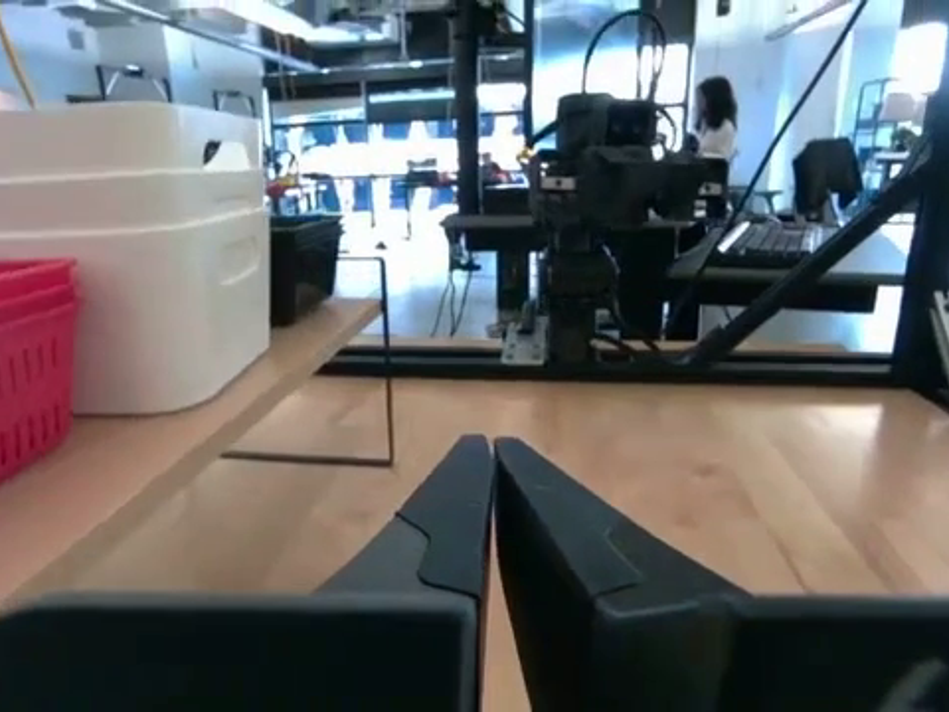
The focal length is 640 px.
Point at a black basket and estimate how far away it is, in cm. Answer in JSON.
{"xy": [305, 236], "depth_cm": 43.1}
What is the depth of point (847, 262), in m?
0.990
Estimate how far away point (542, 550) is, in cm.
7.3
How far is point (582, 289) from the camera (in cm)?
73.1
